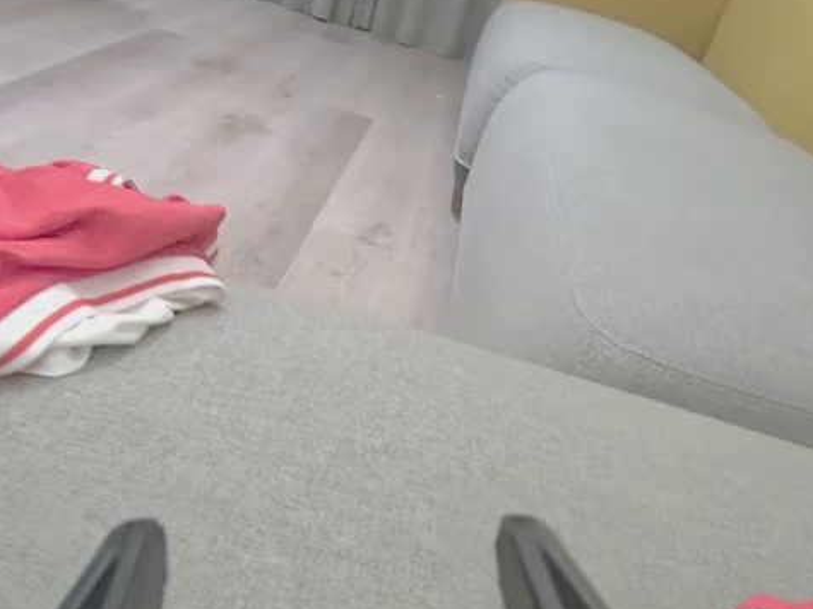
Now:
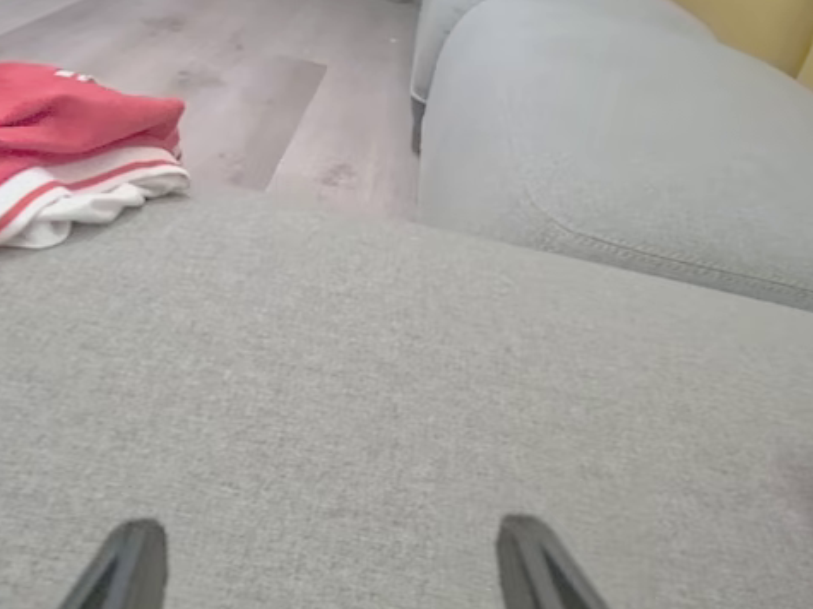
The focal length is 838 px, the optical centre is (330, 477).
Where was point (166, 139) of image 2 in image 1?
[203, 246]
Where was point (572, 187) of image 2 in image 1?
[621, 298]
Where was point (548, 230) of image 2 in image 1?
[593, 343]
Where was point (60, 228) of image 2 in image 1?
[80, 353]
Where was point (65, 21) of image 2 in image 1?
[116, 56]
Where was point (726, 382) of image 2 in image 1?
[794, 584]
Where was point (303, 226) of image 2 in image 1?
[341, 353]
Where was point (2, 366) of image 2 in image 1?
out of view
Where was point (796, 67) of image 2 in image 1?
out of view
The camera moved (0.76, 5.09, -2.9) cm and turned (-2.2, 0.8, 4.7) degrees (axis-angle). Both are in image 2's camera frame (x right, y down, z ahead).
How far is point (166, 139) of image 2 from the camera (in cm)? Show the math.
Match in image 1: (203, 246)
Lens distortion: small
Corrected for the turn = (203, 246) rotated by (2.2, -0.8, -4.7) degrees = (169, 222)
Parallax in y = 222 − 139 = 83 px
Pixels from centre = 222 − 477 = -255 px
Depth = (focal length × move down − pixels from centre × move ahead) / parallax = (838 × 5.09 − (-255) × (-2.9)) / 83 = (4265.42 − 739.5) / 83 = 3525.92 / 83 = 42.5 cm
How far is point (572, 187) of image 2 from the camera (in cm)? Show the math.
Match in image 1: (621, 298)
Lens distortion: small
Corrected for the turn = (621, 298) rotated by (2.2, -0.8, -4.7) degrees = (594, 242)
Parallax in y = 242 − 187 = 55 px
Pixels from centre = 242 − 477 = -235 px
Depth = (focal length × move down − pixels from centre × move ahead) / parallax = (838 × 5.09 − (-235) × (-2.9)) / 55 = (4265.42 − 681.5) / 55 = 3583.92 / 55 = 65.2 cm
